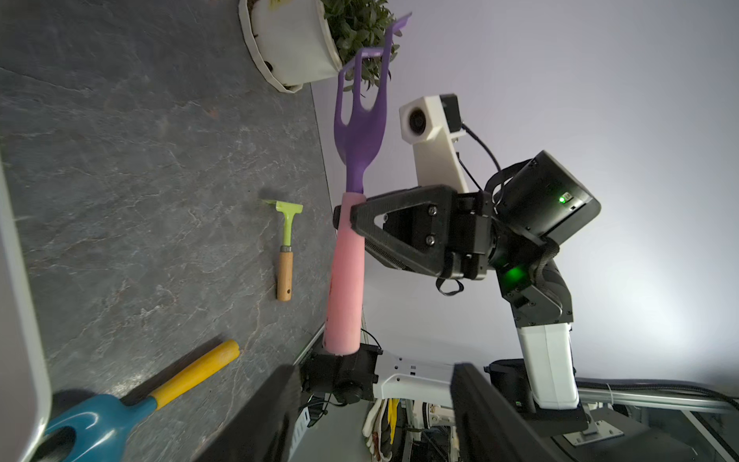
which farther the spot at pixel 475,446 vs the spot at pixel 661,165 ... the spot at pixel 661,165
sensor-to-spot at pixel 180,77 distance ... 320mm
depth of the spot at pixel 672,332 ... 592mm
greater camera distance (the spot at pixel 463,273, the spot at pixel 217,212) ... the spot at pixel 217,212
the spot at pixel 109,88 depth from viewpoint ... 252mm
